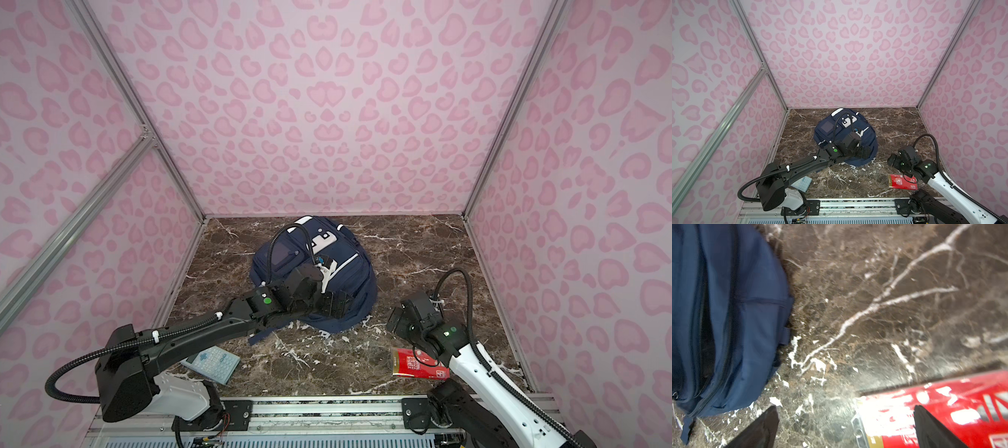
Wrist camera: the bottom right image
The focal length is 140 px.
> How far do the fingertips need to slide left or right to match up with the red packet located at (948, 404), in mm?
right: 115 millimeters
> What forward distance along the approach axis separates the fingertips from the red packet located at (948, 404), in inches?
around 1.4 inches
